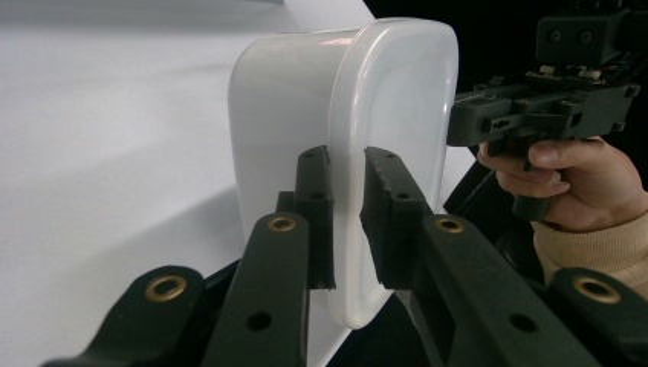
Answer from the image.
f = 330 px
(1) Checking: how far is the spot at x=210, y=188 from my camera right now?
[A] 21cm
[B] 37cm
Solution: A
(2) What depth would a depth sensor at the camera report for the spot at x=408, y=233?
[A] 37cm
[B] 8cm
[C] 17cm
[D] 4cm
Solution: B
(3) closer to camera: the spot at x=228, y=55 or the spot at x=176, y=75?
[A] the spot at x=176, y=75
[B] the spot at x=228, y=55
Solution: A
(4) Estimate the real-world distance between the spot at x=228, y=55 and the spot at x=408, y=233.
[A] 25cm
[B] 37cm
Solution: A
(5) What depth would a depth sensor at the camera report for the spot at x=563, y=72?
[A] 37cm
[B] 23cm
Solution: B
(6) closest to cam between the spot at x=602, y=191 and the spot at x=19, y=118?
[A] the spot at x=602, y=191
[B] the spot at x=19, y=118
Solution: B
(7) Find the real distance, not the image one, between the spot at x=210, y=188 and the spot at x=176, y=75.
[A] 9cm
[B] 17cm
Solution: A
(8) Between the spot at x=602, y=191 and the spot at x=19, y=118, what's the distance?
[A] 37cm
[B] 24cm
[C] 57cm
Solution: A
